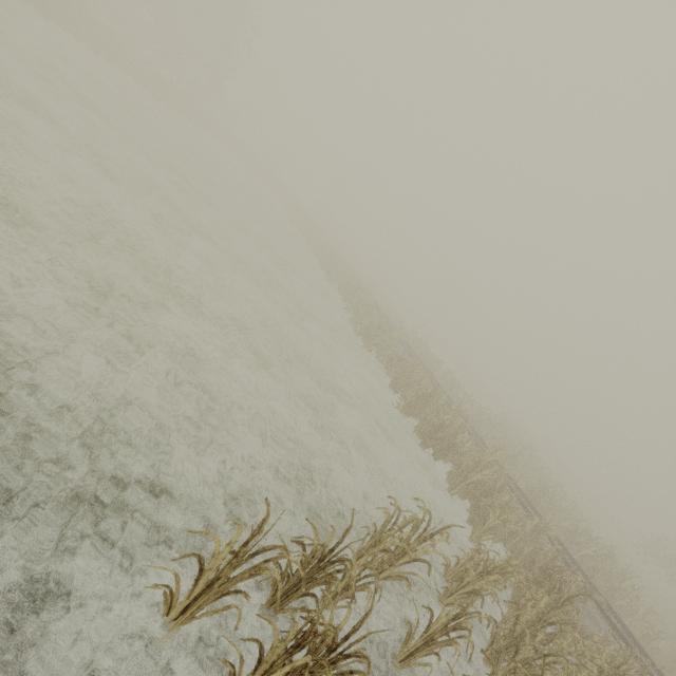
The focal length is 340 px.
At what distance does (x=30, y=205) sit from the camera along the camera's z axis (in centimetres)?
697

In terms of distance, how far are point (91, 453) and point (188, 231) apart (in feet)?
34.4

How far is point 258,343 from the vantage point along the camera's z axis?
974 centimetres

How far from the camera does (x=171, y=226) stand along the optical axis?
11.8m

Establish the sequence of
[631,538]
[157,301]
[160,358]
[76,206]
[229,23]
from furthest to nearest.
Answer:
[631,538] > [229,23] > [76,206] > [157,301] > [160,358]

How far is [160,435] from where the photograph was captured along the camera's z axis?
16.2 ft

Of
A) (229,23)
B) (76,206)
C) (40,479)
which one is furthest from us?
(229,23)

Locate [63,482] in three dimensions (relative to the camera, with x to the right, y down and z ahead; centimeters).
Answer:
(-291, 153, 359)

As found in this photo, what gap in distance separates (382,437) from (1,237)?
10214mm

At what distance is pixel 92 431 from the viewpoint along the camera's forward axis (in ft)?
13.9

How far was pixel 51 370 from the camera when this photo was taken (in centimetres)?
449

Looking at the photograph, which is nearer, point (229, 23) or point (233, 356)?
point (233, 356)

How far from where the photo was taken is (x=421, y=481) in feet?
35.0

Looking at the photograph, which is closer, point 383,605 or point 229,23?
point 383,605

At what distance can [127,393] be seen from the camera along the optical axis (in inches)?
200

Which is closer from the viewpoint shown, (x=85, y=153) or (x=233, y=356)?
(x=233, y=356)

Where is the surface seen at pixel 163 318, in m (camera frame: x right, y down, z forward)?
(-3.78, -0.42, 7.31)

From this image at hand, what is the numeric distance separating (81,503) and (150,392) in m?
2.10

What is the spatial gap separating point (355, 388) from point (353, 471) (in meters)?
4.95
